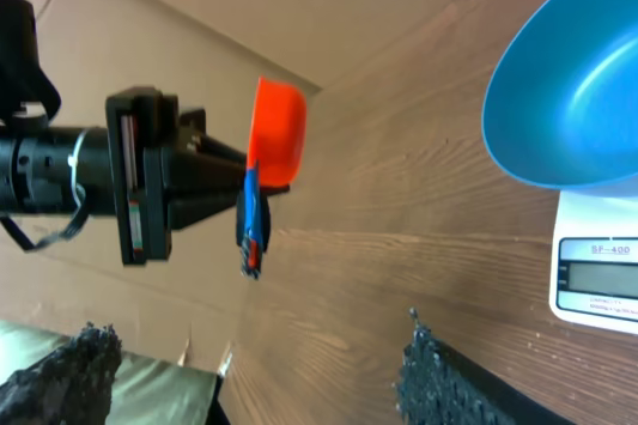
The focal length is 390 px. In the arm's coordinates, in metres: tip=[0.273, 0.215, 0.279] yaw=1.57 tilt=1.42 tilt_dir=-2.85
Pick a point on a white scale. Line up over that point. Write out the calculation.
White scale: at (601, 237)
Where the gripper would land: right of the picture
Error right in the picture ~ 0.011 m (measured parallel to the ground, though from here the point appears left of the landing spot)
Error up in the picture ~ 0.145 m
Picture right, in the arm's axes = (cos(yaw), sin(yaw)) = (cos(1.57), sin(1.57)) = (0.001, 1.000)
Picture up, in the arm's axes = (-sin(yaw), cos(yaw)) = (-1.000, 0.001)
Move = error right * picture right + error up * picture up = 0.011 * (0.001, 1.000) + 0.145 * (-1.000, 0.001) = (-0.145, 0.011) m
New position = tip + move = (0.273, 0.215) + (-0.145, 0.011) = (0.128, 0.226) m
Distance to move = sqrt((-0.145)**2 + 0.011**2) = 0.145 m
Lined up before the move (within 0.02 m)? 0.145 >= 0.02, so no
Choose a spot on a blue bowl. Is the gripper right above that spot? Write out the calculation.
Blue bowl: at (567, 103)
Where the gripper would land: right of the picture
Error right in the picture ~ 0.060 m (measured parallel to the ground, though from here the point appears left of the landing spot)
Error up in the picture ~ 0.238 m
Picture right, in the arm's axes = (cos(yaw), sin(yaw)) = (cos(1.57), sin(1.57)) = (0.001, 1.000)
Picture up, in the arm's axes = (-sin(yaw), cos(yaw)) = (-1.000, 0.001)
Move = error right * picture right + error up * picture up = 0.060 * (0.001, 1.000) + 0.238 * (-1.000, 0.001) = (-0.238, 0.060) m
New position = tip + move = (0.273, 0.215) + (-0.238, 0.060) = (0.035, 0.275) m
Distance to move = sqrt((-0.238)**2 + 0.060**2) = 0.245 m
Lined up (within 0.02 m)? 0.245 >= 0.02, so no
